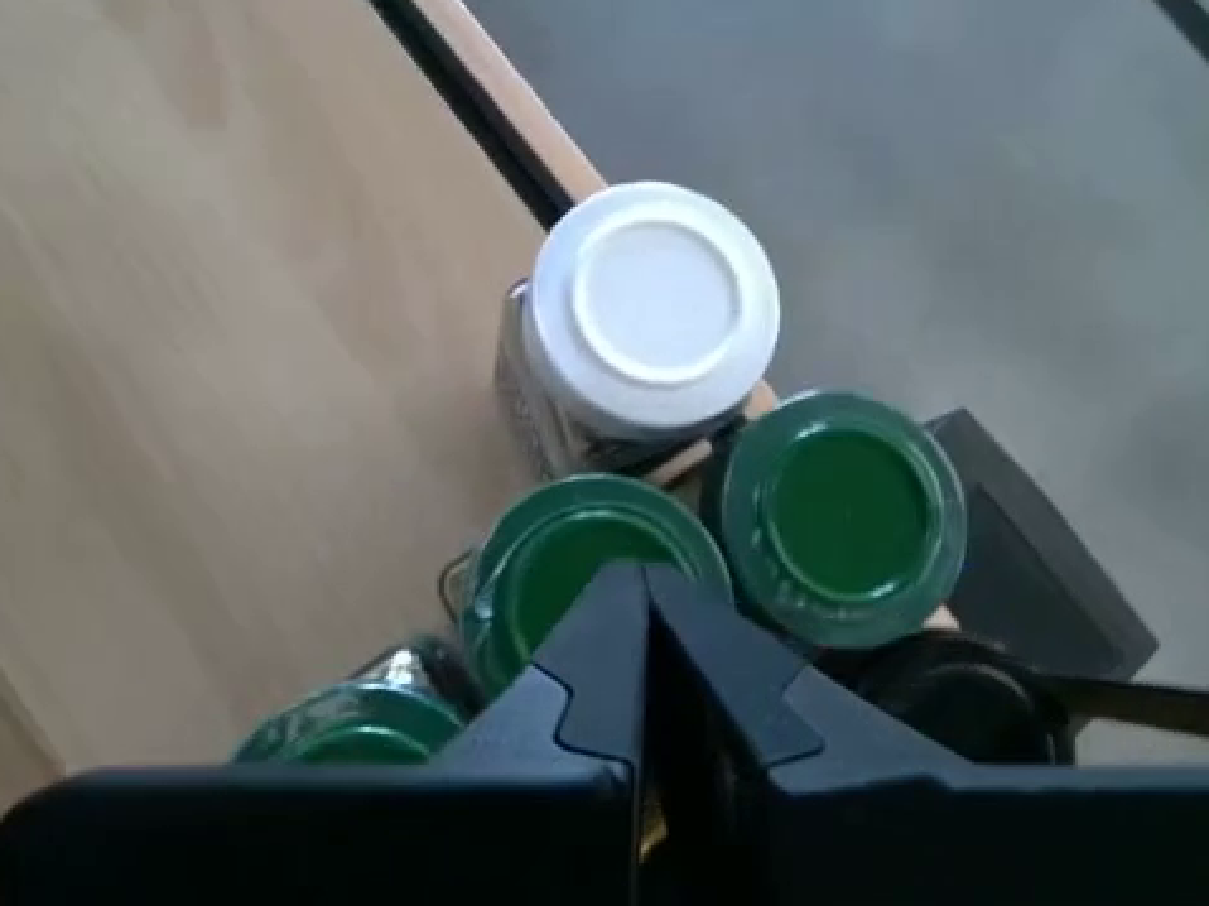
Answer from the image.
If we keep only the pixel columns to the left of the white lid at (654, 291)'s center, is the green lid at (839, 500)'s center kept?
no
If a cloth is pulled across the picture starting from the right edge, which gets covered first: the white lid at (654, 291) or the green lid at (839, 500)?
the green lid
